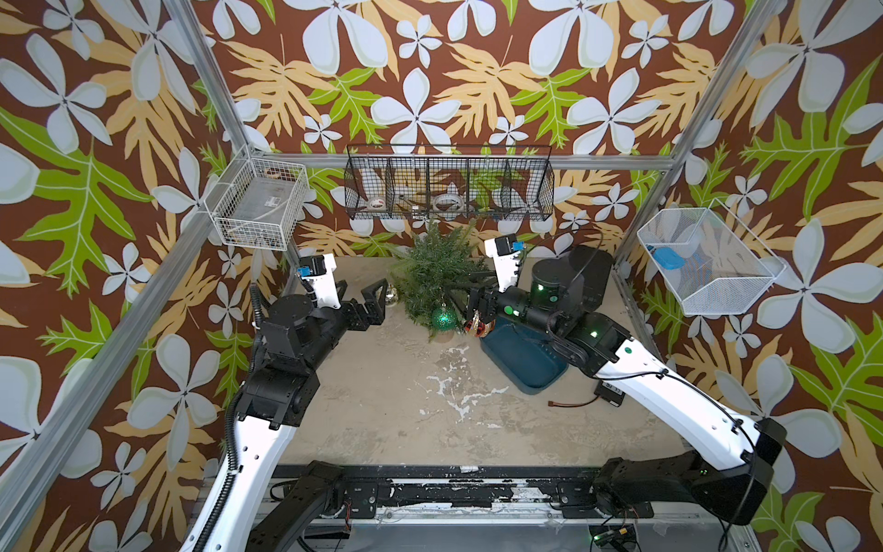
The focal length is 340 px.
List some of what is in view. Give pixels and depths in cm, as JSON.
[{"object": "aluminium corner frame post", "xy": [191, 30], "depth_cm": 70.9}, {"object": "white wire square basket", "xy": [260, 203], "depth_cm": 87.5}, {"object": "black base rail", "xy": [367, 492], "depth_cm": 76.4}, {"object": "blue object in basket", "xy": [667, 257], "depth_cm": 87.7}, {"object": "white mesh angled basket", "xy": [725, 268], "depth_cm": 79.5}, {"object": "right aluminium frame post", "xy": [753, 29], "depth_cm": 71.6}]
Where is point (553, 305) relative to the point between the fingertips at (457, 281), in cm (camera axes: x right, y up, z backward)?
13.2, -4.1, 15.3
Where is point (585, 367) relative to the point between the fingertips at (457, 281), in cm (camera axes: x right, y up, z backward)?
17.9, -13.2, 15.0
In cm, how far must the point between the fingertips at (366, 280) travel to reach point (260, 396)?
27.5
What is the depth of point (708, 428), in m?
0.41
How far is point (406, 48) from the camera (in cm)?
75.5
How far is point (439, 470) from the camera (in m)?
0.82
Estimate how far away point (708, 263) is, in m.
0.85
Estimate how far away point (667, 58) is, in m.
0.78
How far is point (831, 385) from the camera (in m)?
0.57
